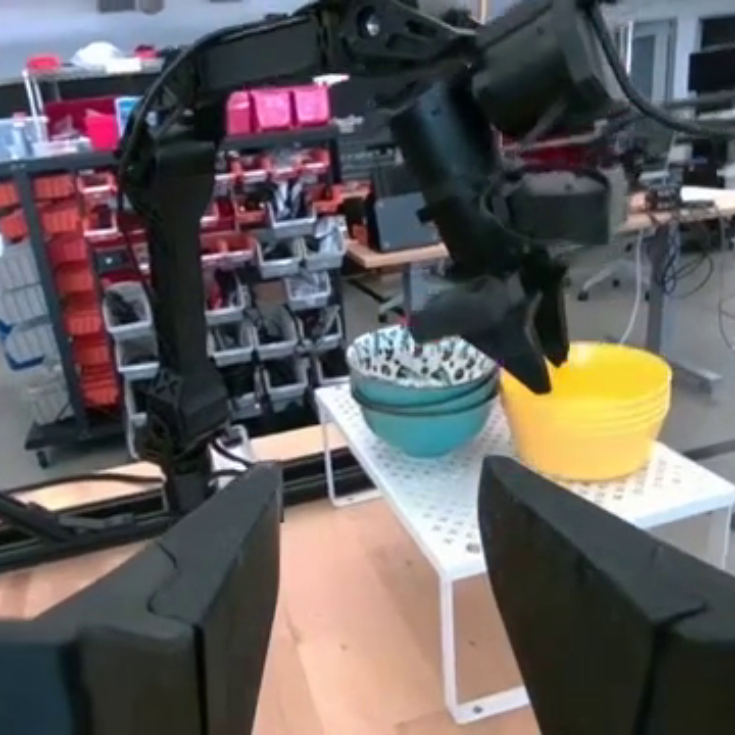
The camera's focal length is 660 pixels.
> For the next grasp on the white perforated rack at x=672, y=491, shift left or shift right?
right
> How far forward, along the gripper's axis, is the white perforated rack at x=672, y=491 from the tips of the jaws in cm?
approximately 30.3 centimetres
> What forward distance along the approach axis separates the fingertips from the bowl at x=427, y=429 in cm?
approximately 35.5 centimetres
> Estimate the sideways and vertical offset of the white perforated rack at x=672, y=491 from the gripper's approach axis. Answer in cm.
right: 23.9 centimetres and down: 18.2 centimetres
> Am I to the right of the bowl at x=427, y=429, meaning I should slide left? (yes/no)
no
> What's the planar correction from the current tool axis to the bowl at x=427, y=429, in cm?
right: 7.6 centimetres and down: 16.0 centimetres
